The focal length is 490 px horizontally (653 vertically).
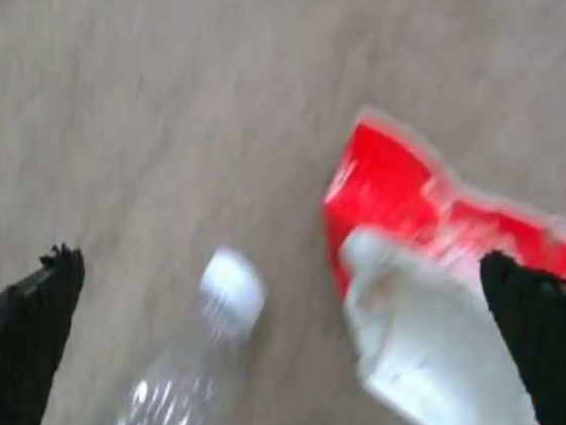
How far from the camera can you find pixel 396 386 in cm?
23.4

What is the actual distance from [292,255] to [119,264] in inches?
4.07

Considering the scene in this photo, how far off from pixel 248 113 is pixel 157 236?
0.270 feet

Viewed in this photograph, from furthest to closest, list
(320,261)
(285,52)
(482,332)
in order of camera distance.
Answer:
(285,52), (320,261), (482,332)

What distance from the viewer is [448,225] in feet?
0.769

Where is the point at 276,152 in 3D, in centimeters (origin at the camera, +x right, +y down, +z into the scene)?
(-0.4, -2.7, 30.1)

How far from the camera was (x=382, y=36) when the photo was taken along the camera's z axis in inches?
12.75

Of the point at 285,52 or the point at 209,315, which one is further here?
the point at 285,52

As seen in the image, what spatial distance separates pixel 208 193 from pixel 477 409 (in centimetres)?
16.9

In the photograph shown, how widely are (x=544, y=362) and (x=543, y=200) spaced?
0.616ft

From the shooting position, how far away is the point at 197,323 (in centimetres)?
23.0

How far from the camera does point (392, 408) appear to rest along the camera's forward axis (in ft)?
0.776

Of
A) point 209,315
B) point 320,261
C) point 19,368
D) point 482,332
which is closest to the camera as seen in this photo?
point 19,368

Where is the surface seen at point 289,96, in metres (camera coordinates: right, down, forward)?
(0.003, -0.054, 0.316)

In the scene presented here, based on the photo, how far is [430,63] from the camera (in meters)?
0.311

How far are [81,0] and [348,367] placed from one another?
291mm

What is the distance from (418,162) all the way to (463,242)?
0.043 meters

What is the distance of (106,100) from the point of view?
0.335m

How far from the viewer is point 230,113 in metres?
0.317

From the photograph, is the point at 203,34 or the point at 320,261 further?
the point at 203,34

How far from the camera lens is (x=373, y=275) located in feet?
0.693

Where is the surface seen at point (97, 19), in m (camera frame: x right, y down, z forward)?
(-0.139, -0.108, 0.366)
